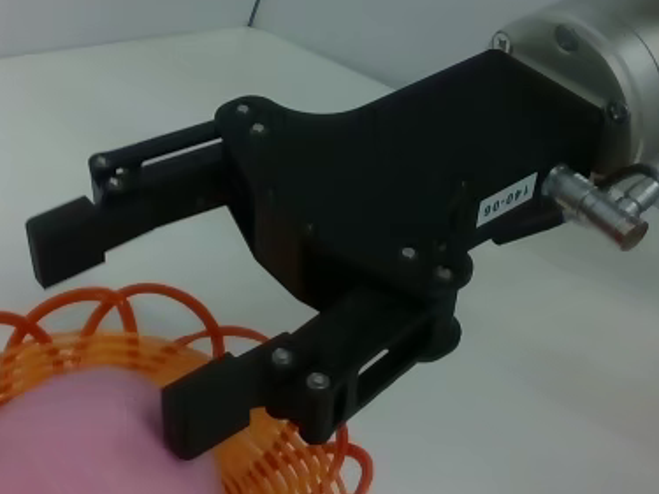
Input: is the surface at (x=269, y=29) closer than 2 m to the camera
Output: yes
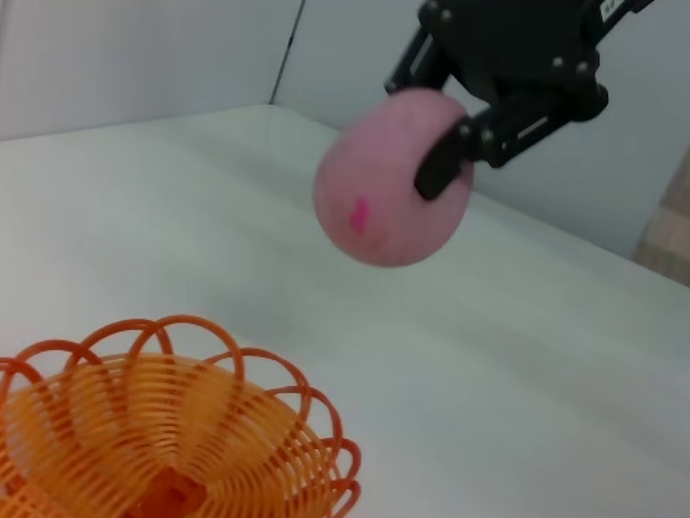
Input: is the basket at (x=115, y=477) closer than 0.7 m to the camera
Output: yes
